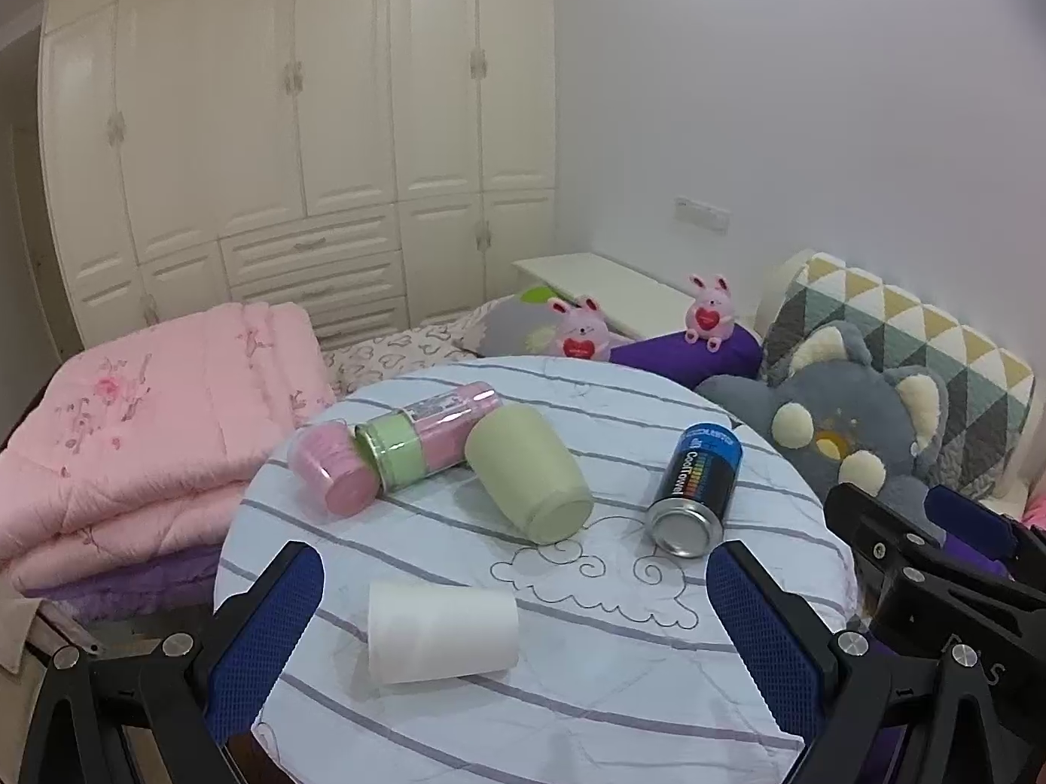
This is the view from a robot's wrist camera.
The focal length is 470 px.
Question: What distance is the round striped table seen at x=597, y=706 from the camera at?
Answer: Roughly 24.3 centimeters from the viewpoint.

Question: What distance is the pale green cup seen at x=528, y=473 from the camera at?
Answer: Roughly 35.0 centimeters from the viewpoint.

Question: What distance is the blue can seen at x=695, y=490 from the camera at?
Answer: Roughly 32.5 centimeters from the viewpoint.

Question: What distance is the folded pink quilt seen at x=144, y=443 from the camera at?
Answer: Roughly 71.5 centimeters from the viewpoint.

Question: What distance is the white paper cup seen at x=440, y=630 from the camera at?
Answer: Roughly 23.7 centimeters from the viewpoint.

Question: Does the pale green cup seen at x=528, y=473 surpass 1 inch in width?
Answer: yes

